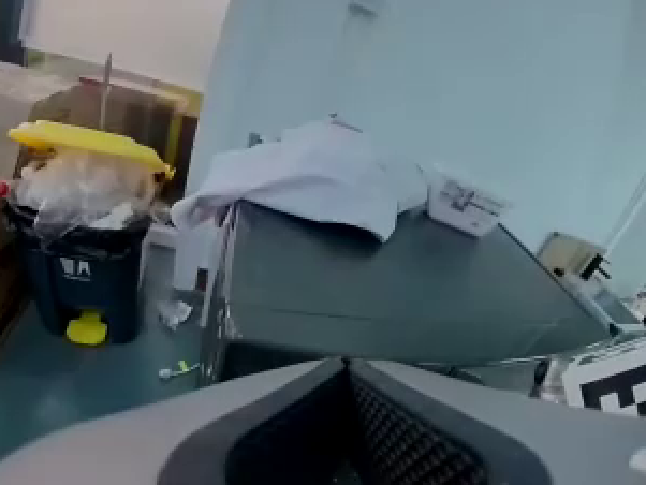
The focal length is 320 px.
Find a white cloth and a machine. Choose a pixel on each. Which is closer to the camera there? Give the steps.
White cloth: at (305, 177), depth ≈ 37.6 cm
Machine: at (380, 290), depth ≈ 32.5 cm
Depths: 32.5 < 37.6
Closer: machine
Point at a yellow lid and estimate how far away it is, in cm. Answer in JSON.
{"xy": [95, 144], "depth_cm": 58.5}
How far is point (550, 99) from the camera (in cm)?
109.5
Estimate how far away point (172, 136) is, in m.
1.349
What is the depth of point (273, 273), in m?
0.289
